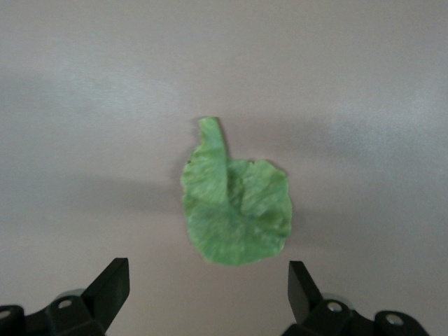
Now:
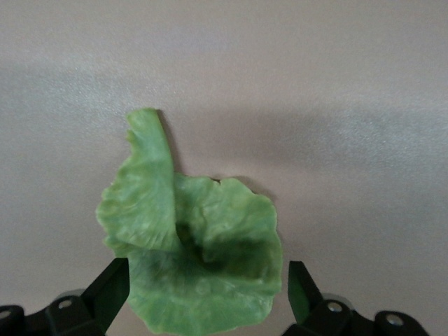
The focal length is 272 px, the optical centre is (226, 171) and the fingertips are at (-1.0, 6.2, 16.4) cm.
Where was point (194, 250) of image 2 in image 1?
[236, 205]
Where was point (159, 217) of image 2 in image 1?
[217, 183]
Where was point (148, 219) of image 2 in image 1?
[211, 184]
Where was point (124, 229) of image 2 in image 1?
[196, 190]
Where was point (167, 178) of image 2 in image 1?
[223, 159]
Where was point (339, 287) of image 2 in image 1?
[328, 233]
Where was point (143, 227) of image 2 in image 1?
[208, 189]
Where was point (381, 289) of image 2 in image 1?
[356, 235]
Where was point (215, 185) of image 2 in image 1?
[250, 164]
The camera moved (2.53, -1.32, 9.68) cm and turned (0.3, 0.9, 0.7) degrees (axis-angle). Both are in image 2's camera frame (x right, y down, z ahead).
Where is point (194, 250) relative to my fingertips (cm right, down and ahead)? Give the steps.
In image 1: (236, 205)
Lens distortion: small
Without the rotation = (236, 205) rotated by (-0.3, -0.9, -0.7) degrees = (232, 206)
Disparity in y = 206 - 250 = -44 px
Pixels from centre = 206 - 171 = 35 px
Depth = (focal length * move down - pixels from centre * move ahead) / disparity = (272 * (-1.32) - 35 * 9.68) / (-44) = (-359.04 - 338.8) / (-44) = -697.84 / (-44) = 15.9 cm
Right of the camera = (x - centre x) * depth / focal length = (194 - 226) * 15.9 / 272 = -1.9 cm
Down from the camera = (y - centre y) * depth / focal length = (250 - 171) * 15.9 / 272 = 4.6 cm
From the fingertips = (right, down, depth) - fingertips = (-1.9, 4.6, 15.9) - (-1.0, 6.2, 16.4) = (-0.9, -1.6, -0.5) cm
Between the fingers? maybe
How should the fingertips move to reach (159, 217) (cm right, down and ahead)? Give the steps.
In image 1: (217, 183)
Lens distortion: small
Without the rotation = (217, 183) rotated by (-0.3, -0.9, -0.7) degrees = (213, 185)
Disparity in x = 213 - 159 = 54 px
Pixels from centre = 213 - 226 = -13 px
Depth = (focal length * move right - pixels from centre * move ahead) / disparity = (272 * 2.53 - (-13) * 9.68) / 54 = (688.16 - (-125.84)) / 54 = 814 / 54 = 15.1 cm
Right of the camera = (x - centre x) * depth / focal length = (159 - 226) * 15.1 / 272 = -3.7 cm
Down from the camera = (y - centre y) * depth / focal length = (217 - 171) * 15.1 / 272 = 2.6 cm
From the fingertips = (right, down, depth) - fingertips = (-3.7, 2.6, 15.1) - (-1.0, 6.2, 16.4) = (-2.7, -3.6, -1.3) cm
Between the fingers? no
